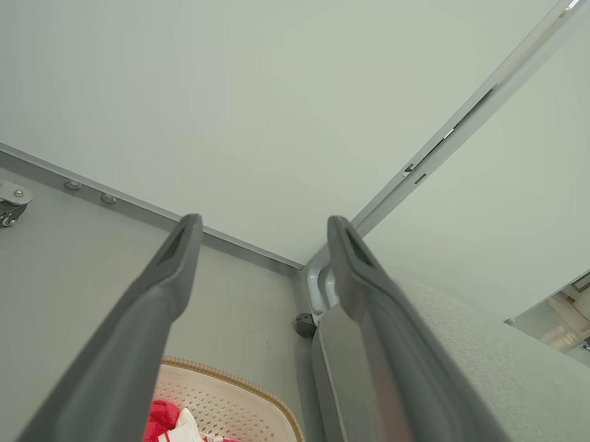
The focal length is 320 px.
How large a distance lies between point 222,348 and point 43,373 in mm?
333

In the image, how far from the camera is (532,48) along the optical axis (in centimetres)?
68.1

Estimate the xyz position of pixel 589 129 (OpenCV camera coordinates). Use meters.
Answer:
(0.742, -0.231, 0.837)

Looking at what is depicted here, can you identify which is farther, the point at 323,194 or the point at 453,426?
the point at 323,194

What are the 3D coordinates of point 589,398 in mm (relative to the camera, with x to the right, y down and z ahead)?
(644, 390, 733)

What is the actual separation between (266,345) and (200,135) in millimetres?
509

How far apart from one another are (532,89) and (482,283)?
2.276 feet

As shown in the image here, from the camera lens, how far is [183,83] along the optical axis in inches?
22.64

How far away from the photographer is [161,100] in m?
0.584

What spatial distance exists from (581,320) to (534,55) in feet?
13.351

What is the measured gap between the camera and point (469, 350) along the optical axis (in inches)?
22.66

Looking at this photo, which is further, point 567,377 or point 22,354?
point 567,377

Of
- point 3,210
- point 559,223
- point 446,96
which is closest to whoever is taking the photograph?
point 3,210

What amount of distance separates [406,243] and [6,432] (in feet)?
3.175

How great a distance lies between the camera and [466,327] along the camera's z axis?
0.632 metres

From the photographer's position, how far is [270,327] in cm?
80.7

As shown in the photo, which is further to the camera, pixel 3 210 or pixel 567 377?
pixel 567 377

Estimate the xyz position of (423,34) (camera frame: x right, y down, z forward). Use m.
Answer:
(0.249, -0.363, 0.618)

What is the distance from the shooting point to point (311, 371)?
2.589 ft

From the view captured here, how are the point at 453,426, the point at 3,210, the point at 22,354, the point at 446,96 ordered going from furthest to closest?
the point at 446,96 → the point at 3,210 → the point at 22,354 → the point at 453,426

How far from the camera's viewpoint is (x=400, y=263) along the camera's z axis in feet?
3.403

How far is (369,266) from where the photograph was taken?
89 mm

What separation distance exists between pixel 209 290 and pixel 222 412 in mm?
312
